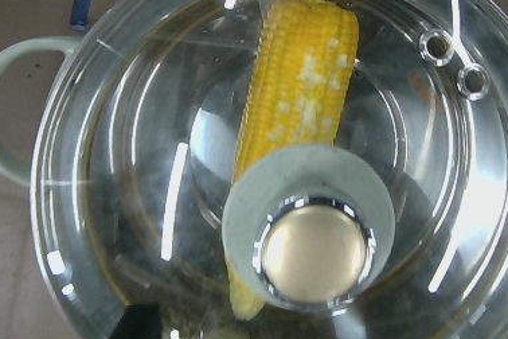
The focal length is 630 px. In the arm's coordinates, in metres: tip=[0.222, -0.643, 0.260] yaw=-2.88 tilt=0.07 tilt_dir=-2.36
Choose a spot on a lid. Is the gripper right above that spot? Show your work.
Lid: at (354, 258)
Going straight down, the gripper lands at: (324, 238)
Error right in the image ~ 0.010 m
Error up in the image ~ -0.008 m
Image right, in the arm's axes = (cos(yaw), sin(yaw)) = (cos(-2.88), sin(-2.88)) = (-0.966, -0.259)
Image up, in the arm's axes = (-sin(yaw), cos(yaw)) = (0.259, -0.966)
Move = error right * image right + error up * image up = 0.010 * (-0.966, -0.259) + (-0.008) * (0.259, -0.966) = (-0.012, 0.005) m
New position = tip + move = (0.222, -0.643) + (-0.012, 0.005) = (0.210, -0.638) m
Length of the move = sqrt((-0.012)**2 + 0.005**2) = 0.013 m
Lined up (within 0.02 m)? 0.013 < 0.02, so yes
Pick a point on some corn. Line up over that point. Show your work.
Corn: at (308, 39)
Going straight down, the gripper lands at: (324, 238)
Error right in the image ~ 0.002 m
Error up in the image ~ 0.071 m
Image right, in the arm's axes = (cos(yaw), sin(yaw)) = (cos(-2.88), sin(-2.88)) = (-0.966, -0.259)
Image up, in the arm's axes = (-sin(yaw), cos(yaw)) = (0.259, -0.966)
Move = error right * image right + error up * image up = 0.002 * (-0.966, -0.259) + 0.071 * (0.259, -0.966) = (0.016, -0.069) m
New position = tip + move = (0.222, -0.643) + (0.016, -0.069) = (0.238, -0.712) m
Length of the move = sqrt(0.016**2 + (-0.069)**2) = 0.071 m
Already lined up (within 0.02 m)? 0.071 >= 0.02, so no
